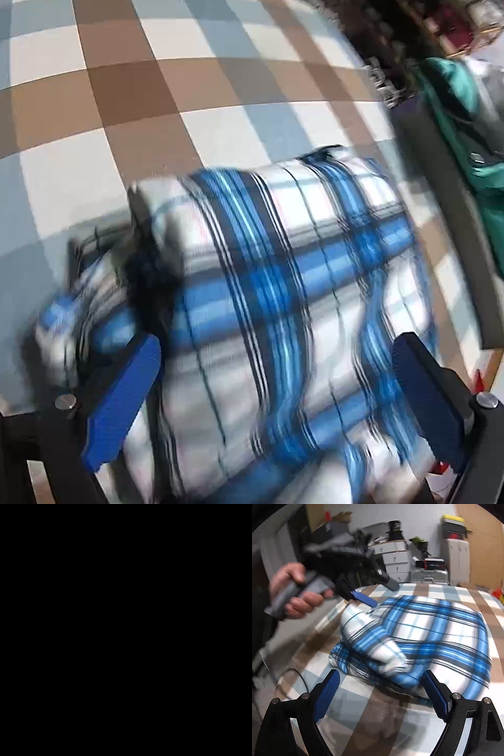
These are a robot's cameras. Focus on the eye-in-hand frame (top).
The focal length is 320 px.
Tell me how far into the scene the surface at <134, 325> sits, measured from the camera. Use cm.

Around 12.6 cm.

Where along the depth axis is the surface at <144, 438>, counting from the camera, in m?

Somewhere near 0.118 m.

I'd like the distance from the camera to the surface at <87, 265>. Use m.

The camera is 0.152 m from the surface at <87, 265>.

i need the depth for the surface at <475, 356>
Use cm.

Its depth is about 39.2 cm.

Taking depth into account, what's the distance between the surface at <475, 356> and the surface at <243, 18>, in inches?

Straight line: 22.7 in.

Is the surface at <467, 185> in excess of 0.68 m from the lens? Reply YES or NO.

NO

